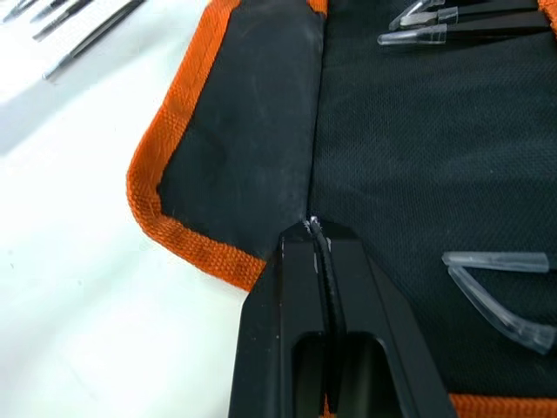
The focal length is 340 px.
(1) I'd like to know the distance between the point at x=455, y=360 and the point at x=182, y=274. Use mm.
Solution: About 78 millimeters.
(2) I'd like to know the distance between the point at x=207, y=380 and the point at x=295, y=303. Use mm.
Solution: About 49 millimeters.
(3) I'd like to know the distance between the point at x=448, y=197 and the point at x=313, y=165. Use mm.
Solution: About 43 millimeters.
